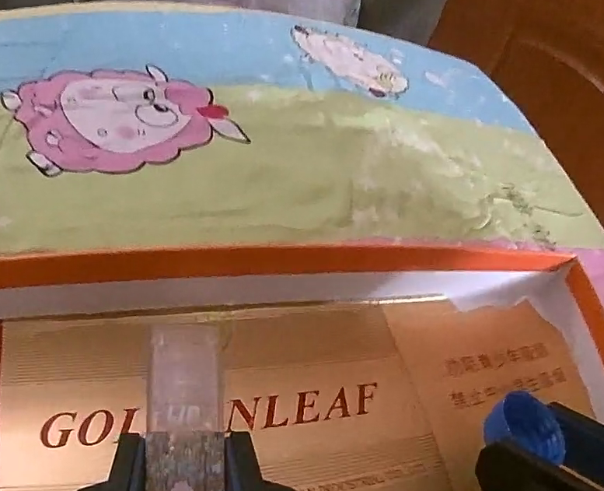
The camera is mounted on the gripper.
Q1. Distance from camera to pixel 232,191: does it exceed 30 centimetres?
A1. no

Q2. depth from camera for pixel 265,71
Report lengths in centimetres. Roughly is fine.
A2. Maybe 31 centimetres.

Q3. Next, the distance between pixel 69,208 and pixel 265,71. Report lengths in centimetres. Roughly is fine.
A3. Somewhere around 17 centimetres.

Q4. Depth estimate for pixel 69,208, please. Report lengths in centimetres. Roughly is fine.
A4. The camera is 18 centimetres from pixel 69,208.

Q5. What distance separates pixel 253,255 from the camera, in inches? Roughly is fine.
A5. 6 inches from the camera.

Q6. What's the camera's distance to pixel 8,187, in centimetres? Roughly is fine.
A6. Close to 18 centimetres.

